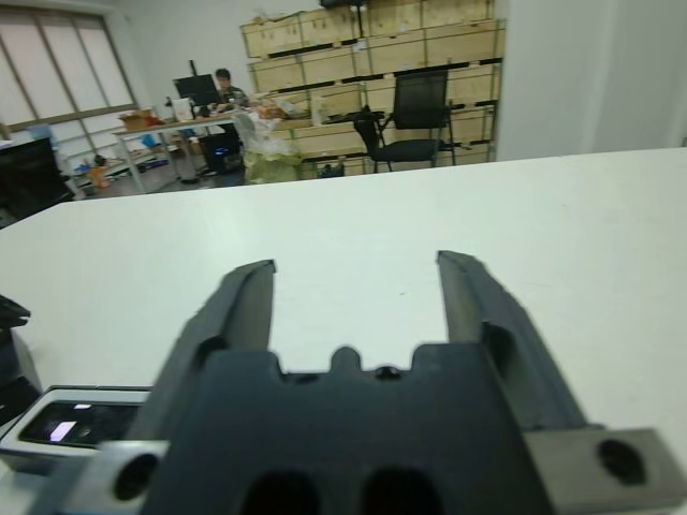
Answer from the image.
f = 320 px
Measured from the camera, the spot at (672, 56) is 6.3 feet away.
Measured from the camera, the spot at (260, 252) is 1.3 feet away.
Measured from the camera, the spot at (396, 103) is 7.6 feet away.
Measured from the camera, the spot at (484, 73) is 7.7 feet away.
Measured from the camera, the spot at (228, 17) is 11.4 feet away.
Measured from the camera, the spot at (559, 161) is 1.8 feet away.
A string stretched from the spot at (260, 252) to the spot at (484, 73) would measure 8.8 feet.
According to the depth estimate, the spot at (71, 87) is 12.8 feet from the camera.
